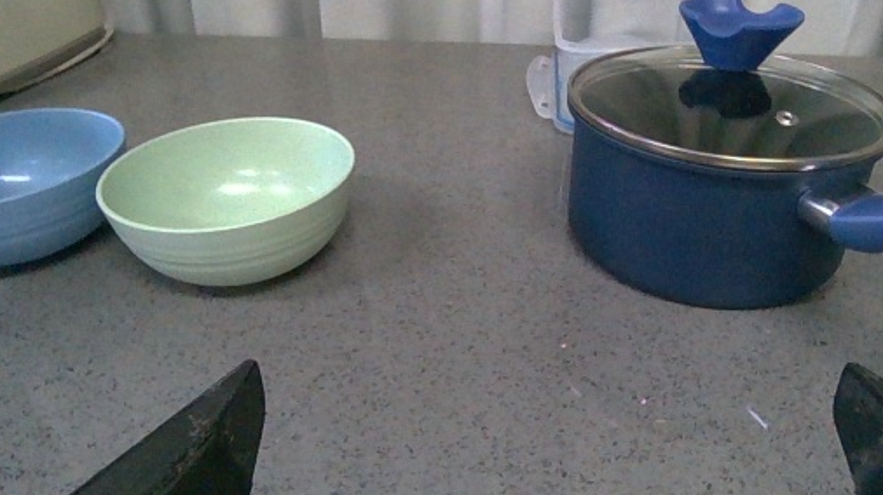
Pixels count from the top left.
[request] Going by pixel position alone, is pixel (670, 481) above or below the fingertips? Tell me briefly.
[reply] In the image, pixel (670, 481) is below the fingertips.
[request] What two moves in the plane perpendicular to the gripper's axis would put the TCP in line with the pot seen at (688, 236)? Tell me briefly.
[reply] Move the gripper 96 millimetres right and 109 millimetres down.
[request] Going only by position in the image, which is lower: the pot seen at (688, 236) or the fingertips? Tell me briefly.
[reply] The fingertips are lower in the image.
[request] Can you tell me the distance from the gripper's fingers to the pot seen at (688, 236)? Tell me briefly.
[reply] Approximately 265 millimetres.
